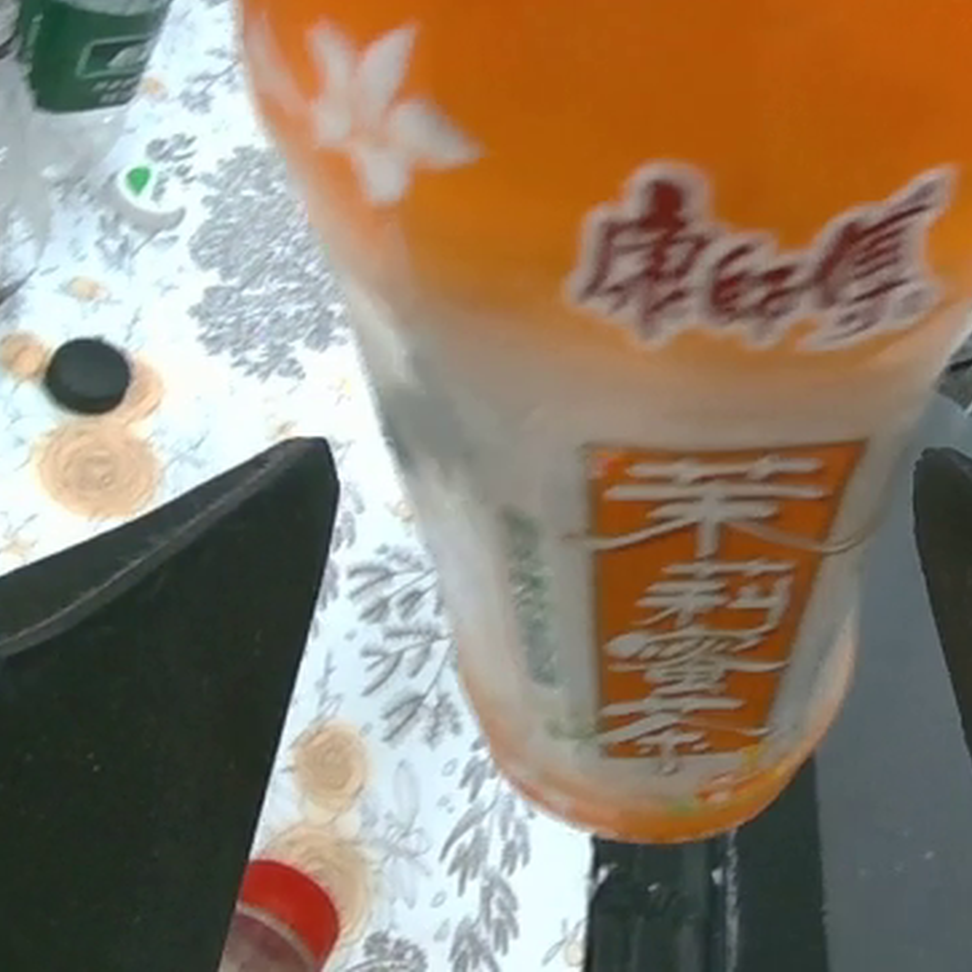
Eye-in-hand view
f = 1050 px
Determine if the orange bottle sits right or left of the black cap at (89, 376) in the picture.
Answer: right
Is the black cap at (89, 376) narrow enough to grasp if the fingers open to 63 mm?
Answer: yep
Relative to the camera, is the black cap at (89, 376) closer or farther than the orange bottle?
Answer: farther
With respect to the image's vertical axis, is the black cap at (89, 376) displaced down or up from the orange bottle?
Answer: down
